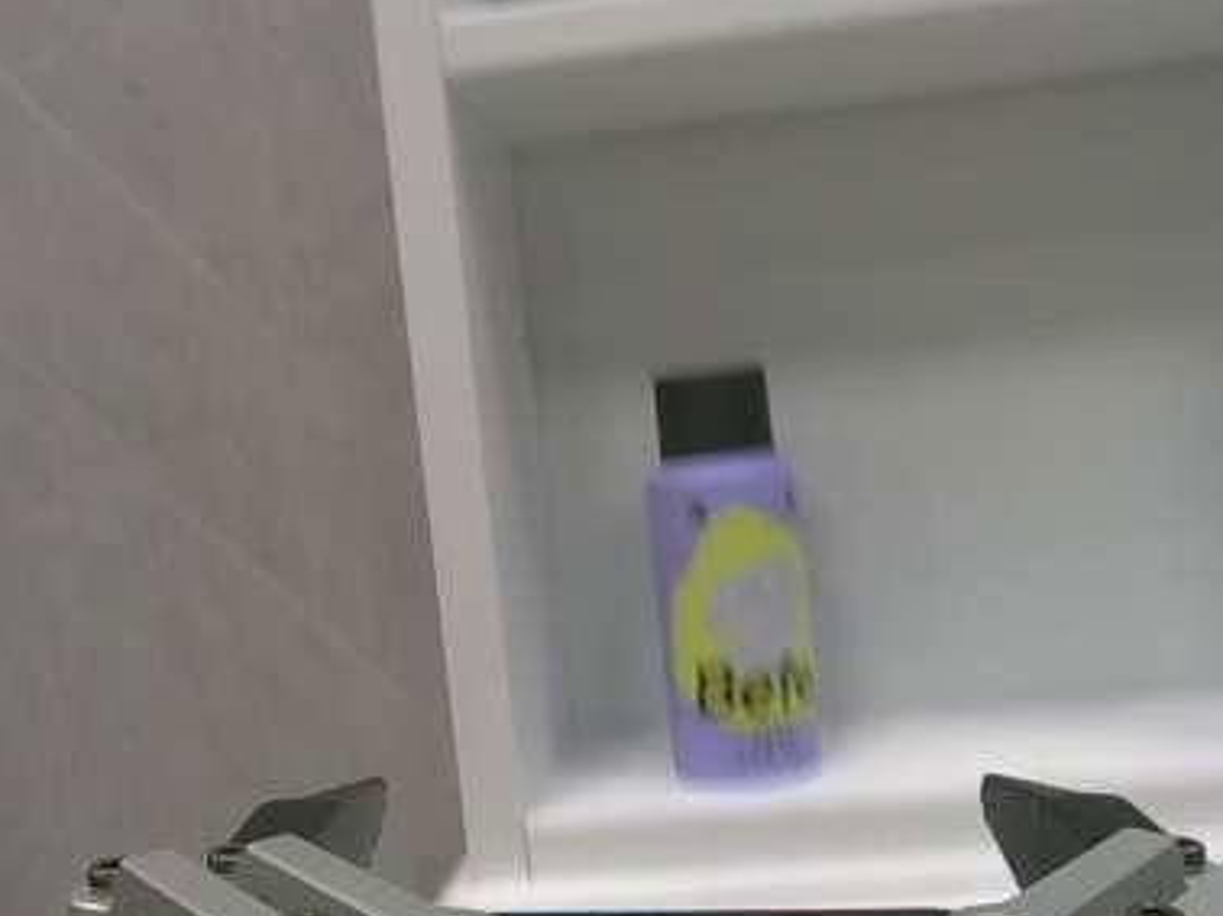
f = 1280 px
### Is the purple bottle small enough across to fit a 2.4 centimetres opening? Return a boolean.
false

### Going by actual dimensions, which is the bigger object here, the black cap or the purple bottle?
the purple bottle

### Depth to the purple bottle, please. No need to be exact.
roughly 39 centimetres

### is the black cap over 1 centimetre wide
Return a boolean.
true

